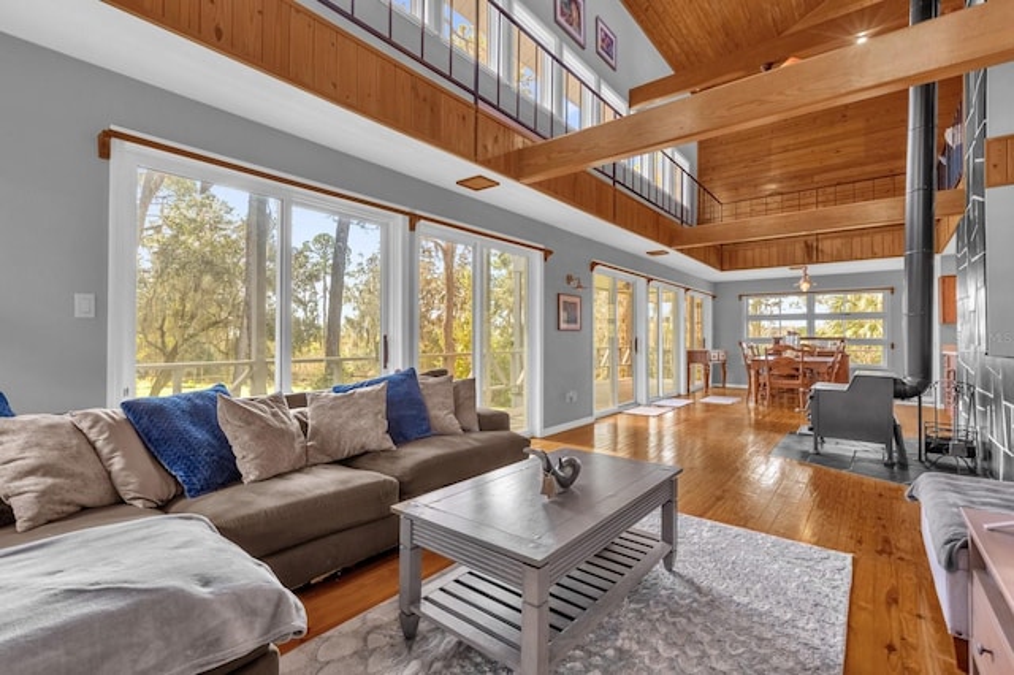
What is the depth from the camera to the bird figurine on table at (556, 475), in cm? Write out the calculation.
Opposite edges: (524, 449), (580, 474)
Actual size parallel to the image plane ~ 24.6 cm
Size in pixels = sqrt((580 - 524)**2 + (474 - 449)**2) = 61 px
Focal length ~ 490 px
Distance = focal length * actual size / size in pixels = 490 * 24.6 / 61 = 197.6 cm
